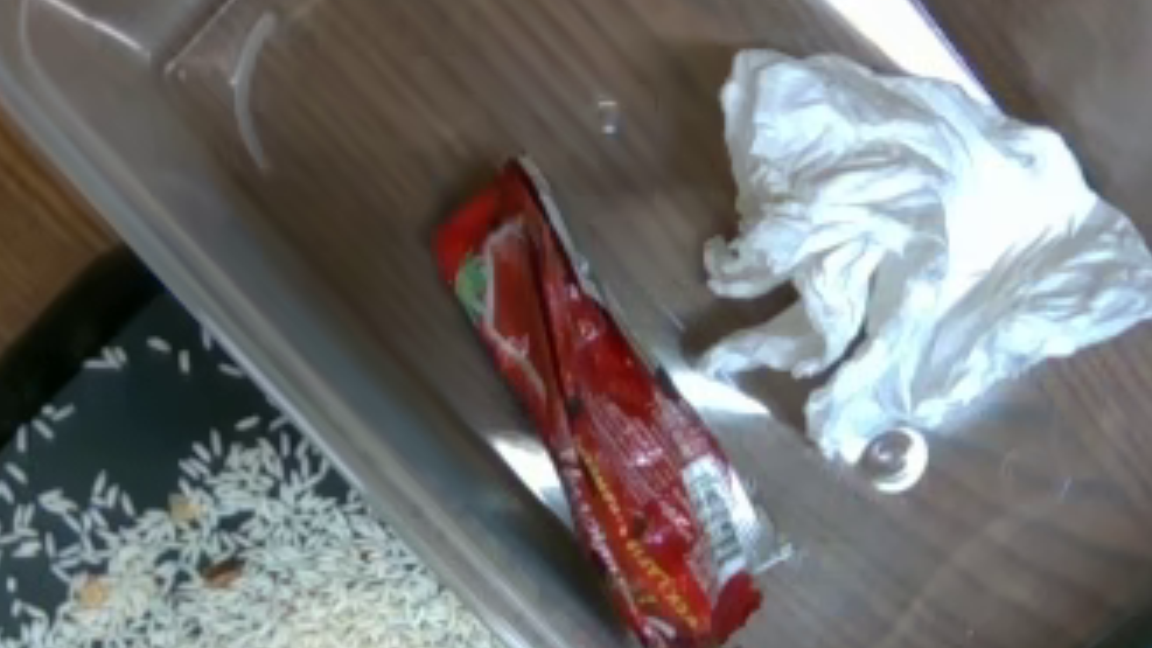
**Question:** If the white tissue were shoved sideways into the crinkled red snack wrapper, which side of the white tissue would take the hit, right or left, as the camera sees it?
**Answer:** left

**Question:** Dragging the white tissue to the right in the image: away from the centre or toward the centre?
**Answer:** away from the centre

